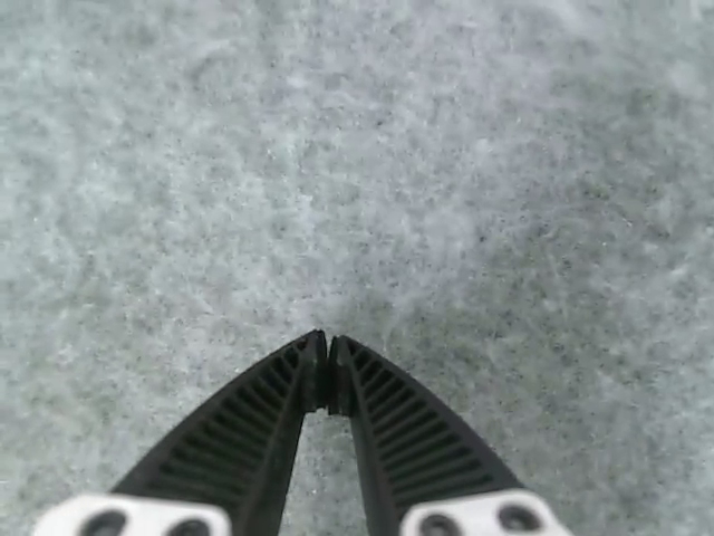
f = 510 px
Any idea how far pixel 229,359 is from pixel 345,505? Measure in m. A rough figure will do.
About 0.06 m.
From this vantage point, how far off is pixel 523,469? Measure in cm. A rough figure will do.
About 16 cm.
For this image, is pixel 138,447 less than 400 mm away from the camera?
Yes.
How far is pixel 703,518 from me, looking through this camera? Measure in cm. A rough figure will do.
About 16 cm.
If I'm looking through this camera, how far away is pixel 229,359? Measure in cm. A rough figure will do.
About 17 cm.
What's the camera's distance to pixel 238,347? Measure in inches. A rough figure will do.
About 7 in.
